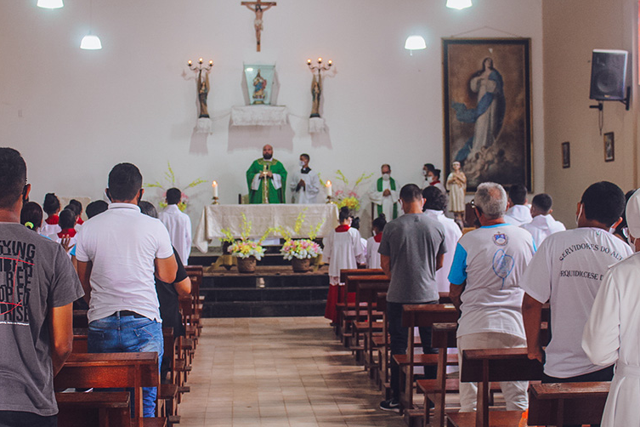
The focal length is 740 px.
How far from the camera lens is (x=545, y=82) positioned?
15281 mm

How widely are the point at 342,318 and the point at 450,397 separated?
8.89 ft

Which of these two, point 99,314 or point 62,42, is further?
point 62,42

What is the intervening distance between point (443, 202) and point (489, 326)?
68.9 inches

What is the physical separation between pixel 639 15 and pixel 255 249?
6669mm

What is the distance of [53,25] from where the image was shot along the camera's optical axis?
14470 mm

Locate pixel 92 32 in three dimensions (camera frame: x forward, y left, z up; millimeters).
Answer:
(14516, 4489, 3559)

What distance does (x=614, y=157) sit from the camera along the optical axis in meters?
12.2

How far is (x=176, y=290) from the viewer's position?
4181mm

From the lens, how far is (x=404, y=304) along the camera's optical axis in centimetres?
510

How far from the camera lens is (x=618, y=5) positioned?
12.0 m

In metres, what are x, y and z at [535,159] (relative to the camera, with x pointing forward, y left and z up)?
(15.38, -4.43, 1.11)

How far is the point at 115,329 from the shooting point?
3464 millimetres

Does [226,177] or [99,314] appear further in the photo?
[226,177]

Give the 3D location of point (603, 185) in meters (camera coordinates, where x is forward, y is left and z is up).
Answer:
(3.13, -1.18, 0.12)

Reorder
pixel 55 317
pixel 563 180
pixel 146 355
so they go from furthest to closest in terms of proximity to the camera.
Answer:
pixel 563 180
pixel 146 355
pixel 55 317

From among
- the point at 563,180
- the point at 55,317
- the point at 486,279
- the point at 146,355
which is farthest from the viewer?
the point at 563,180

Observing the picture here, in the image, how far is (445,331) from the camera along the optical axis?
163 inches

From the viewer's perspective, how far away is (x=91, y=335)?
3476 millimetres

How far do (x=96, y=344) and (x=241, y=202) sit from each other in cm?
1137

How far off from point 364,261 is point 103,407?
710 centimetres

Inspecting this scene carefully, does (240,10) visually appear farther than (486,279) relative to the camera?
Yes

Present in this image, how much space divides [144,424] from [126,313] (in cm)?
58
